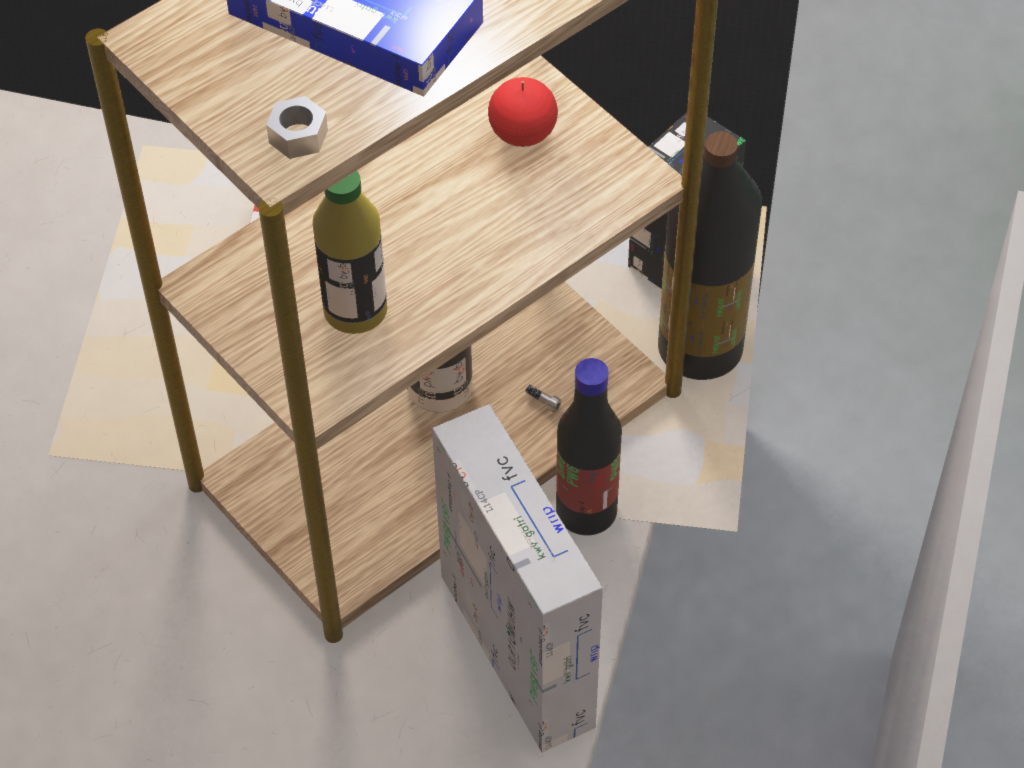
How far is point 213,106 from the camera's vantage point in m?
1.665

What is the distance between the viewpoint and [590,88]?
8.948 ft

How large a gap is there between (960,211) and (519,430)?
145.0cm

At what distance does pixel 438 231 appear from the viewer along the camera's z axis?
6.519 feet

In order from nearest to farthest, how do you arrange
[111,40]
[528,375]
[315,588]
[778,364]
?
1. [111,40]
2. [315,588]
3. [528,375]
4. [778,364]

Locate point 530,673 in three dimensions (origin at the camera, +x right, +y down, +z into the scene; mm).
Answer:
(16, 253, 1965)

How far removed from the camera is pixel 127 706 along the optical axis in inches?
81.85

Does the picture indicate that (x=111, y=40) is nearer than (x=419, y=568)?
Yes

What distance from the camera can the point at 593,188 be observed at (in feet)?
6.609

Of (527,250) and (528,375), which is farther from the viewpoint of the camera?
(528,375)

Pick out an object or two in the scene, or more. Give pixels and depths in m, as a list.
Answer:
- nut (295,116): 1.647 m
- box (517,577): 1.871 m

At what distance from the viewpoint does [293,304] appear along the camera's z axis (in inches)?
66.70

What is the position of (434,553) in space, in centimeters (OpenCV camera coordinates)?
(-7.4, 16.2, 215.3)

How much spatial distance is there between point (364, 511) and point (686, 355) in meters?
0.362

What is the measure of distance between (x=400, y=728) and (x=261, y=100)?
0.664 m

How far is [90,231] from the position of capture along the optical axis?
2.407 m

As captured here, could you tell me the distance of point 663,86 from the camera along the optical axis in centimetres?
269.1

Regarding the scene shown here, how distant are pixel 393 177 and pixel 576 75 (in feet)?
2.427
